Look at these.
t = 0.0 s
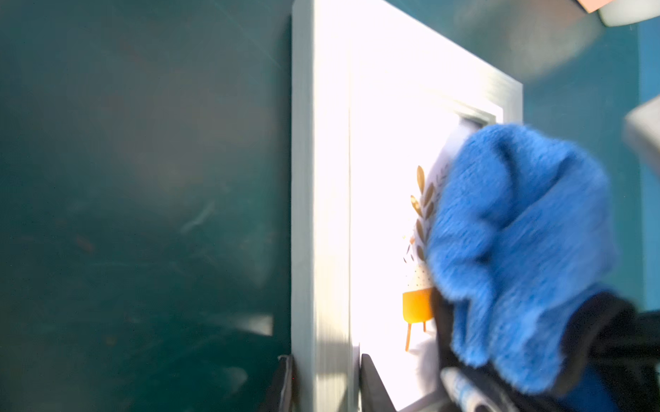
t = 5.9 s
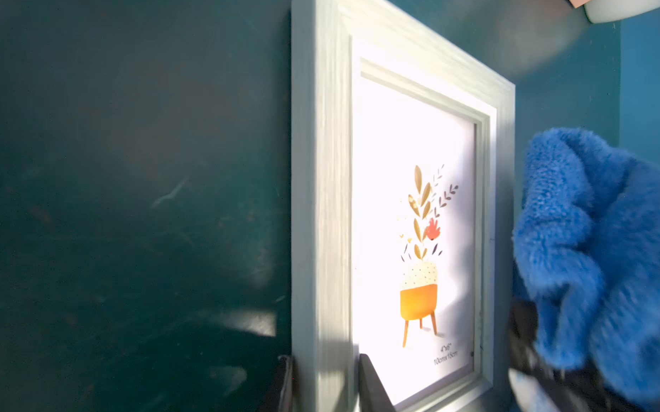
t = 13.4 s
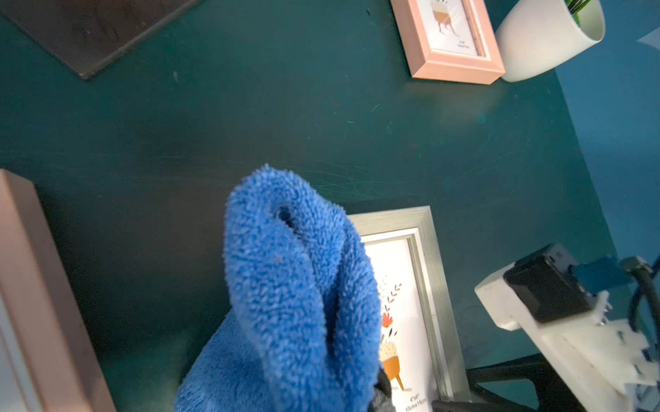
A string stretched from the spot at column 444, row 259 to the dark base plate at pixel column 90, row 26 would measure 0.33 m.
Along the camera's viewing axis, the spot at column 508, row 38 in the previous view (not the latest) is 0.19 m out.
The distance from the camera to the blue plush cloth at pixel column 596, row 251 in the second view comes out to 0.10 m.
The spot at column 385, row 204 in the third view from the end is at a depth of 0.11 m.
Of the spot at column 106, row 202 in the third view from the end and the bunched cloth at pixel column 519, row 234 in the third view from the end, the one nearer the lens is the spot at column 106, row 202 in the third view from the end.
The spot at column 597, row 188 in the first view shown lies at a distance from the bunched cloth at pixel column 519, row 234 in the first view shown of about 0.03 m.
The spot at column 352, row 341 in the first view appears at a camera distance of 0.08 m.
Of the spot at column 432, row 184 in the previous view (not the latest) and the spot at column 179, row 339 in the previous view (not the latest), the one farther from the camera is the spot at column 432, row 184 in the previous view (not the latest).
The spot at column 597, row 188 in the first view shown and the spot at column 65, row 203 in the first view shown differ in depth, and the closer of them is the spot at column 65, row 203 in the first view shown.
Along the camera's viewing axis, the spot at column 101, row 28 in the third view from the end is 0.07 m out.
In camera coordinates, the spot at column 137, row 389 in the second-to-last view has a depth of 0.07 m.
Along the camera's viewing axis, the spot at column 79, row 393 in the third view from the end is 0.06 m out.
